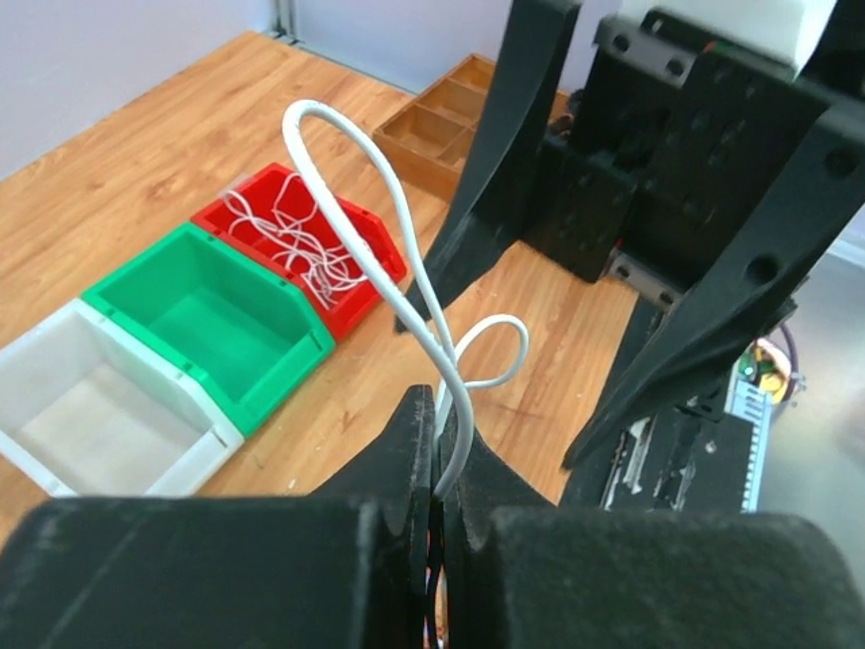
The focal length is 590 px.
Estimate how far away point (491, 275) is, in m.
0.670
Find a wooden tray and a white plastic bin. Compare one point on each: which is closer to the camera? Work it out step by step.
Wooden tray: at (426, 134), depth ≈ 79.1 cm
White plastic bin: at (80, 404), depth ≈ 51.0 cm
Comparison: 51.0 < 79.1
Answer: white plastic bin
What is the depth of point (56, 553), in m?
0.032
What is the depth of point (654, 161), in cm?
19.2
